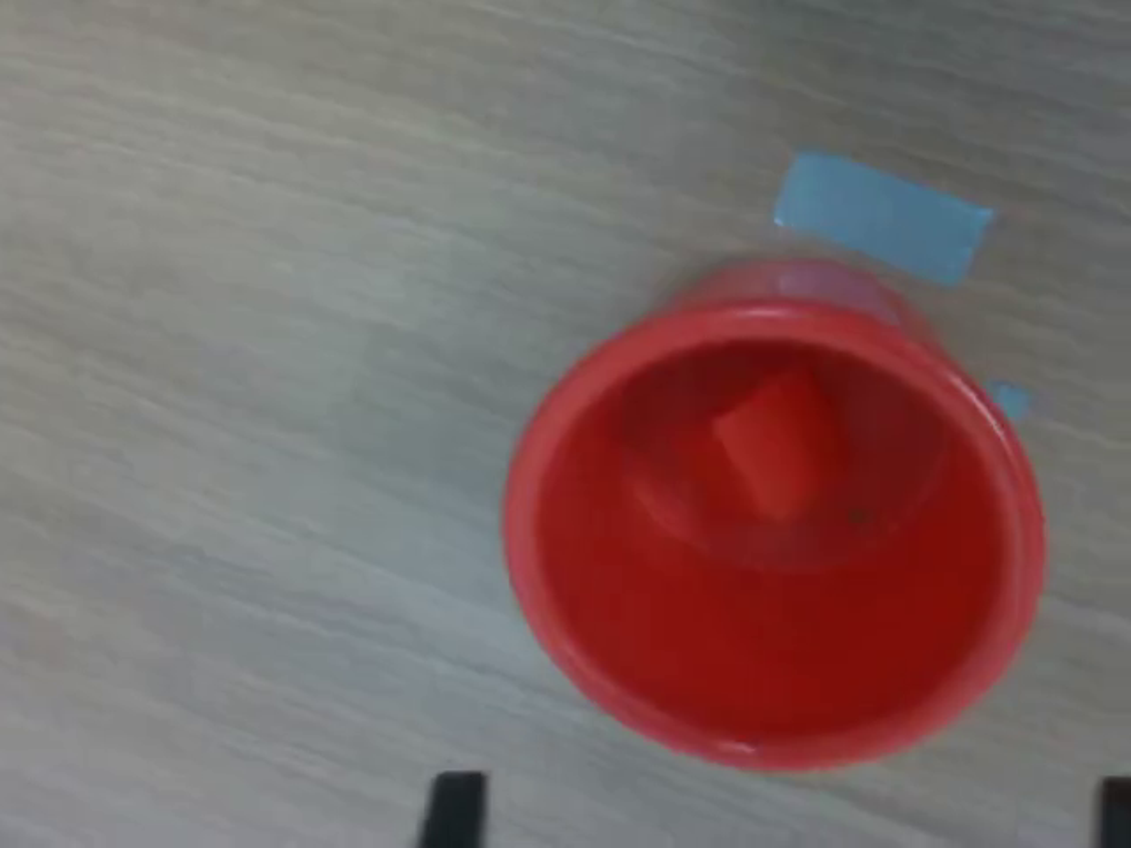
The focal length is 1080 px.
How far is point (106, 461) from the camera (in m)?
0.31
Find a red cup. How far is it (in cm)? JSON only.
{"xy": [774, 525], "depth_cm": 26.5}
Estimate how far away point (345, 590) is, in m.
0.31
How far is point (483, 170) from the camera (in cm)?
25.6
